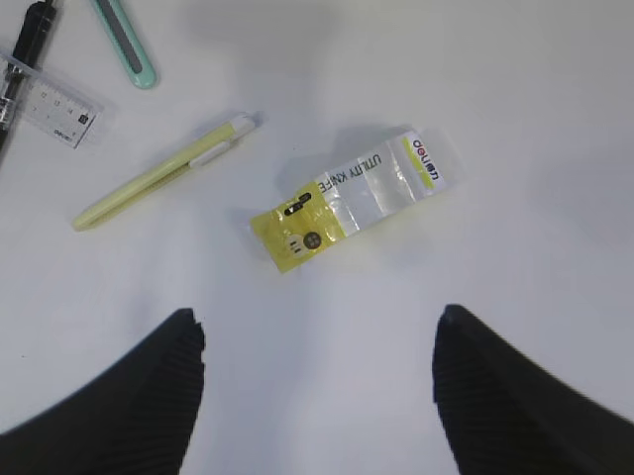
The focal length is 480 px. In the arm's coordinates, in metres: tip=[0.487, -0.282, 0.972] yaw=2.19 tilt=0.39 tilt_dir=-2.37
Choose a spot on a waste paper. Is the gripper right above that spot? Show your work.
Waste paper: at (348, 199)
Where the gripper would land: (327, 249)
Gap right in the image ≈ 0.013 m
Gap up in the image ≈ 0.032 m
Image right, in the arm's axes = (cos(yaw), sin(yaw)) = (cos(2.19), sin(2.19)) = (-0.580, 0.814)
Image up, in the arm's axes = (-sin(yaw), cos(yaw)) = (-0.814, -0.580)
Move = gap right · image right + gap up · image up = 0.013 · (-0.580, 0.814) + 0.032 · (-0.814, -0.580) = (-0.034, -0.008) m
Goal = tip + move = (0.487, -0.282) + (-0.034, -0.008) = (0.453, -0.290) m
Length of the move = √((-0.034)² + (-0.008)²) = 0.035 m
Lined up (within 0.02 m)? 0.035 ≥ 0.02, so no
